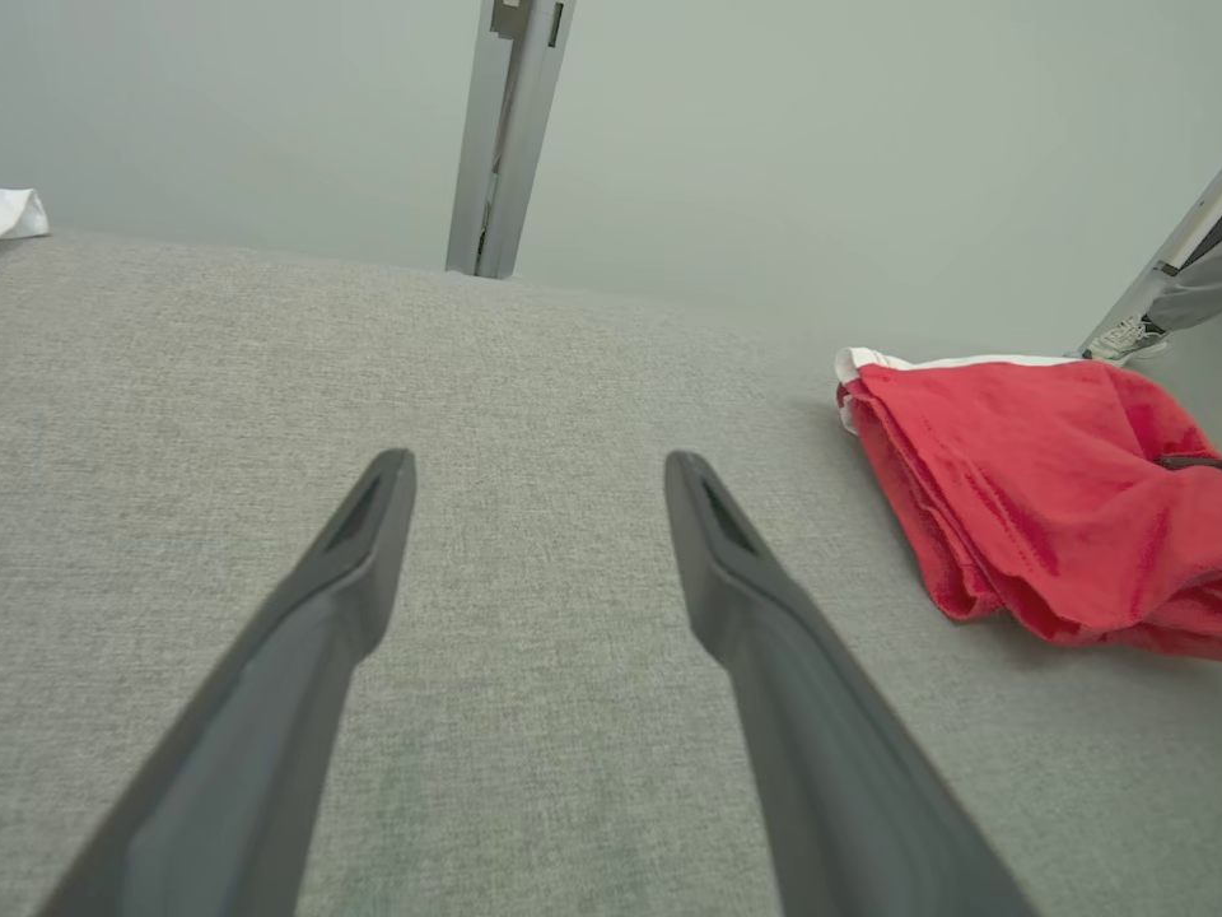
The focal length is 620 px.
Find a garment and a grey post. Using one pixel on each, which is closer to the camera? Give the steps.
Garment: at (1045, 484), depth ≈ 23.1 cm
Grey post: at (509, 129), depth ≈ 59.8 cm
Depths: 23.1 < 59.8
Answer: garment
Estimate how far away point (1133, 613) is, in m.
0.199
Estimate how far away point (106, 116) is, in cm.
51.7
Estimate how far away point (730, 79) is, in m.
0.602
